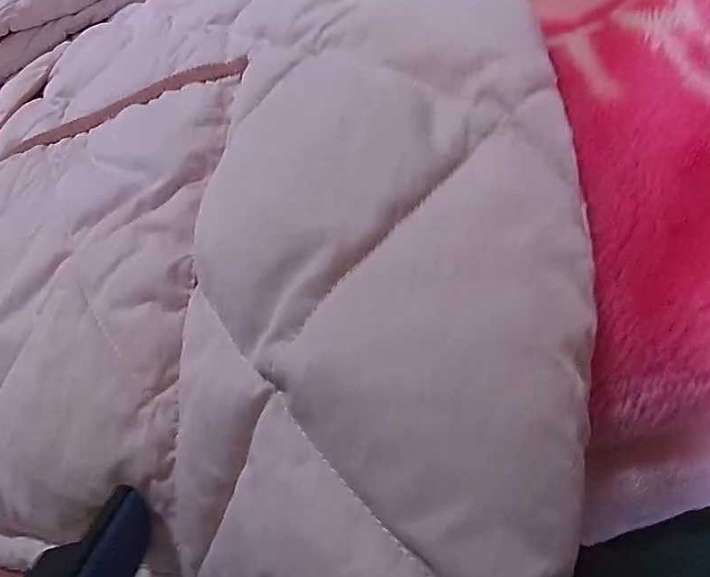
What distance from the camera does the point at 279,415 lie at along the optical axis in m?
0.10

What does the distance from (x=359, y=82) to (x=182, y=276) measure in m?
0.07

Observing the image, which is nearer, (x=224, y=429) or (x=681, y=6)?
(x=224, y=429)

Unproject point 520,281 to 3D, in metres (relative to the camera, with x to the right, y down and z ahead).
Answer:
(0.027, -0.002, 0.087)

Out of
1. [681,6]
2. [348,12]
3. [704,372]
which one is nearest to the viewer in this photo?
[704,372]

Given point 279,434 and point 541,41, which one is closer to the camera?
point 279,434

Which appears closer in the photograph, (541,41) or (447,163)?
(447,163)

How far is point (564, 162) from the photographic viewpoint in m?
0.10

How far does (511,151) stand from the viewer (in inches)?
4.07

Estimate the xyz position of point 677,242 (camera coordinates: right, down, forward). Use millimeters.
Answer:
(70, -12, 105)

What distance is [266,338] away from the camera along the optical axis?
0.332ft

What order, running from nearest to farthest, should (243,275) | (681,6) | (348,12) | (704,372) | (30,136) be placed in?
(704,372)
(243,275)
(681,6)
(348,12)
(30,136)

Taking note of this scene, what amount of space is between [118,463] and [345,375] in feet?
0.19

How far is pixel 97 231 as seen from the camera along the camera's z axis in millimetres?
144

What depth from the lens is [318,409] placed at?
90 mm

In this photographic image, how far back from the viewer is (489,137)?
10.8 cm

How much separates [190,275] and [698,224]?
0.381 ft

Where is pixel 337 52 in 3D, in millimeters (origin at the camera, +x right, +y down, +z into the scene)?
(-5, -71, 155)

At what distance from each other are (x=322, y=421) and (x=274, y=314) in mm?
24

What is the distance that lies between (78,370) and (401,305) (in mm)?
81

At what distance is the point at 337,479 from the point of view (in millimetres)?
86

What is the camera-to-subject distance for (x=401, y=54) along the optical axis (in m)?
0.14

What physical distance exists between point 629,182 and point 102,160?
0.16 meters
